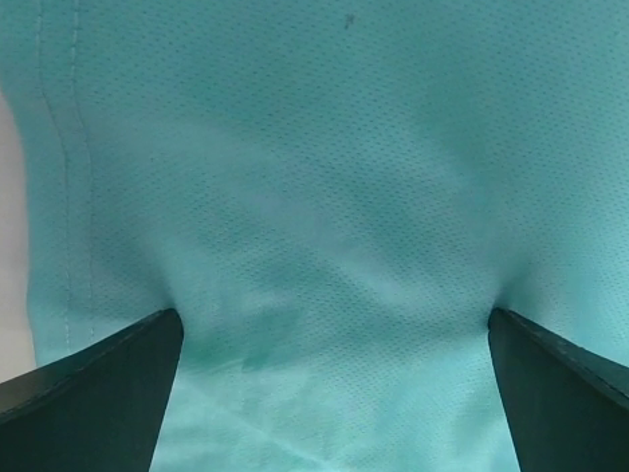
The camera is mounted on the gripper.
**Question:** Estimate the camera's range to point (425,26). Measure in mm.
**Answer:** Point (425,26) sits about 109 millimetres away.

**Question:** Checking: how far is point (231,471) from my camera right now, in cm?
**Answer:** It's roughly 18 centimetres from the lens.

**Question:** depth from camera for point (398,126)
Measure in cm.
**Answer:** Close to 12 centimetres.

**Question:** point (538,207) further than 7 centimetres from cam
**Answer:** Yes.

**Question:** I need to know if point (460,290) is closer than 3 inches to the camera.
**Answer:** No.

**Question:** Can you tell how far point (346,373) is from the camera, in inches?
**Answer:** I'd estimate 6 inches.

